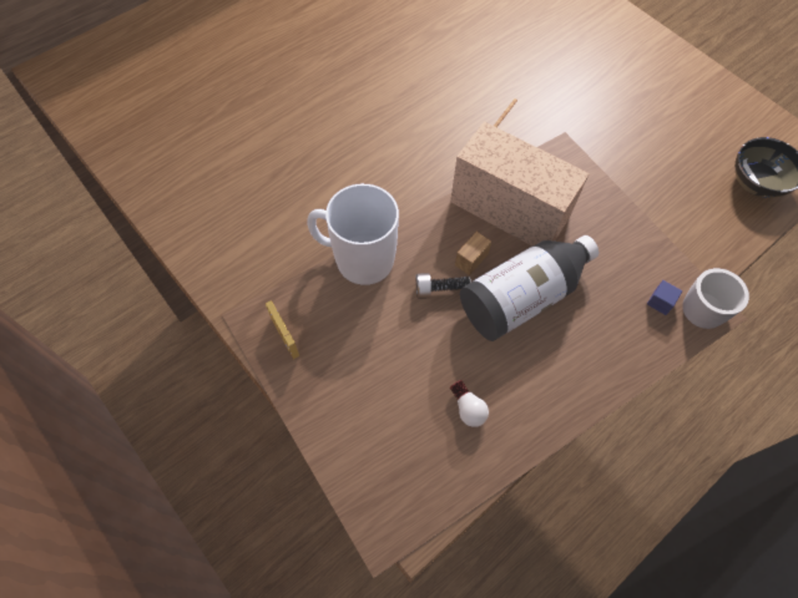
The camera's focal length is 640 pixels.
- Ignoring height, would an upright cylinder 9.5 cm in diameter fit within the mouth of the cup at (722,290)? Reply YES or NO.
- NO.
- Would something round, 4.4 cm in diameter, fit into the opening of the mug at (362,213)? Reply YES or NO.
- YES.
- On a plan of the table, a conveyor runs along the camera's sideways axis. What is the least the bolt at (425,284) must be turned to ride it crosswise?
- About 84°.
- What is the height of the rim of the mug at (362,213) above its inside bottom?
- About 9.6 cm.
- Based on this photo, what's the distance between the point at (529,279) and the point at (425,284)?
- About 11.8 cm.
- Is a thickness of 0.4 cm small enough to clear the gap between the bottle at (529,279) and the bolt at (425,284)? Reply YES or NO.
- YES.
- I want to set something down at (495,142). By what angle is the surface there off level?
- About 0°.
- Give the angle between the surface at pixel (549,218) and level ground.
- About 90°.
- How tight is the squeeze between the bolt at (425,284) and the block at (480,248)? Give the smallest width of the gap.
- About 1.0 cm.
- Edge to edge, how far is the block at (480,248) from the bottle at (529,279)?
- About 2.4 cm.
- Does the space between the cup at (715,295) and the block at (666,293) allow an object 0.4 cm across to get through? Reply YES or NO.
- YES.
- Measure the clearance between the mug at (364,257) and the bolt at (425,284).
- About 3.2 cm.
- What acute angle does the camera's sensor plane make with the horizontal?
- About 27°.
